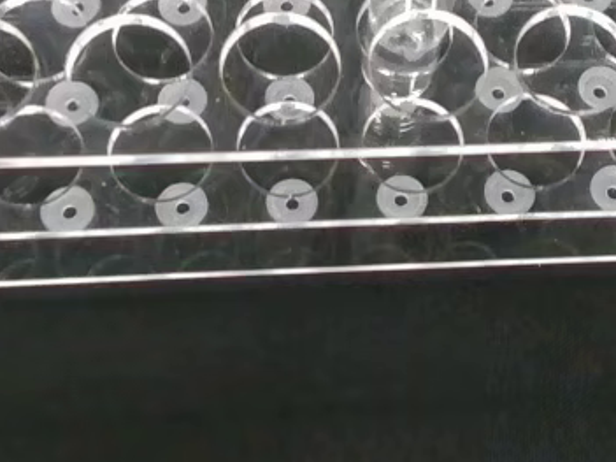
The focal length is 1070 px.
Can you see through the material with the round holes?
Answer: Yes, it is transparent.
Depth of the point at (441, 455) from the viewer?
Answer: Roughly 0.222 meters from the viewpoint.
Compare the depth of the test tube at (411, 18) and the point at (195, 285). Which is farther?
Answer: The point at (195, 285) is the farther one.
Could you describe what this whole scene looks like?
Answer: A clear plastic rack with rows of round holes fills the upper part of the view, with pale discs with small dark centres visible among them. A clear tube-like object sits in one of the holes near the top. The lower part of the picture is a plain, dark surface.
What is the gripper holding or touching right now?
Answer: No gripper is visible in the photo, and nothing can be seen being held.
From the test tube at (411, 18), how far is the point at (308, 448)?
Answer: Close to 0.093 meters.
